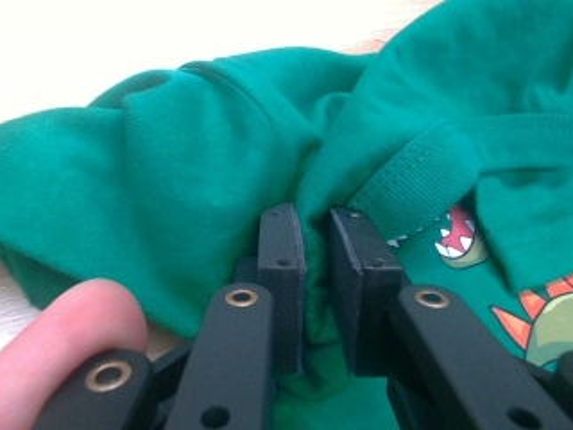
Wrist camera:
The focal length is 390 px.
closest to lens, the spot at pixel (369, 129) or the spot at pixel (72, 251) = The spot at pixel (72, 251)
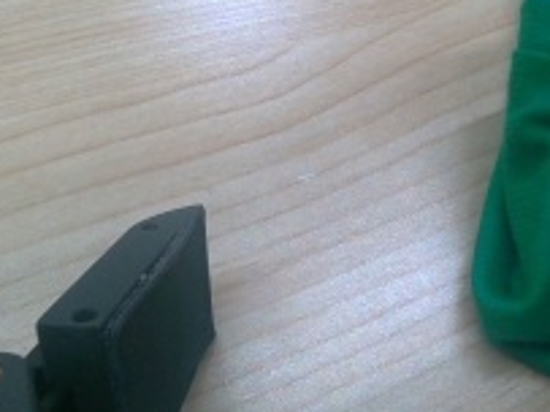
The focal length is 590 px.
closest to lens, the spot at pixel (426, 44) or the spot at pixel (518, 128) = The spot at pixel (518, 128)
